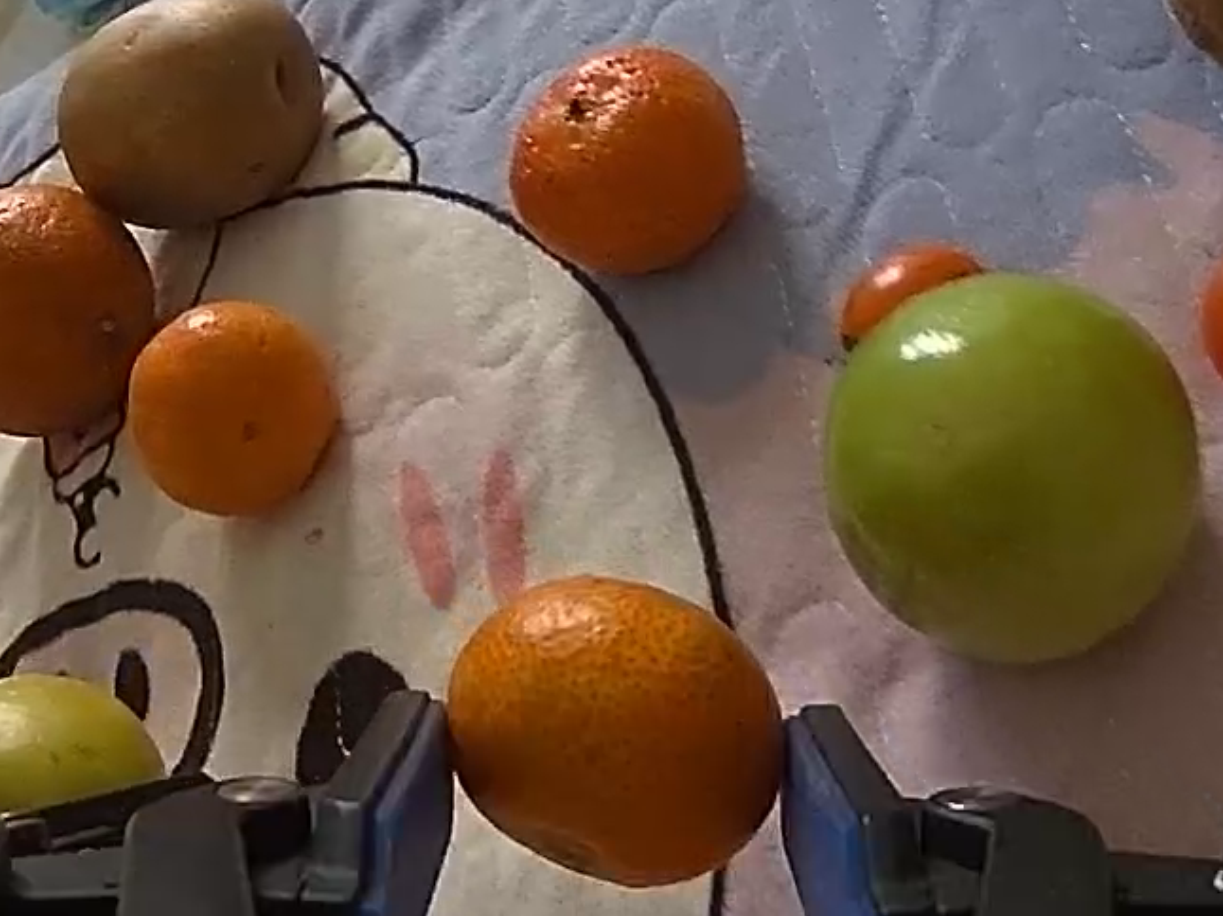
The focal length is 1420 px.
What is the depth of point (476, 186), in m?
0.284
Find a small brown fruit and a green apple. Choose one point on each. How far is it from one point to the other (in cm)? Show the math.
Small brown fruit: pixel (190, 108), depth ≈ 29.3 cm
Green apple: pixel (1010, 432), depth ≈ 15.8 cm
Offset in the image plane ≈ 15.3 cm
Depth offset = 29.3 − 15.8 = 13.5 cm
Straight-line distance = √(offset in the image plane² + depth offset²) = √(15.3² + 13.5²) = 20.4 cm
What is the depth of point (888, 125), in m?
0.240
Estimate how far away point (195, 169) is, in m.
0.301
